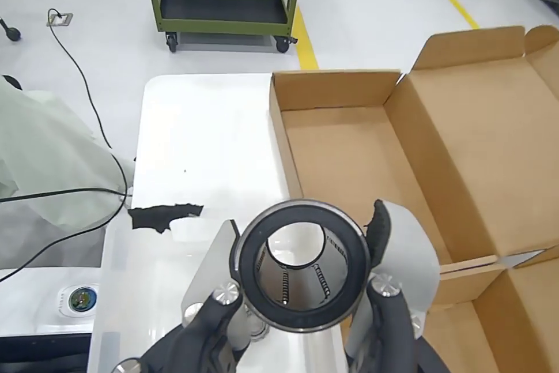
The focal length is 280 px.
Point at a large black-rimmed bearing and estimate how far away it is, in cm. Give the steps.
Position in the image: (301, 309)
Endpoints: (279, 204), (327, 326)
Span in the image = sqrt((327 - 279)^2 + (326 - 204)^2) = 131 px
Physical span ≈ 5.1 cm
Distance from the camera = focal length * physical span / span in the image = 280 * 5.1 / 131 = 10.9 cm
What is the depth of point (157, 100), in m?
0.434
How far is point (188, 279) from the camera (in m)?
0.322
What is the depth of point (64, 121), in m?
0.510
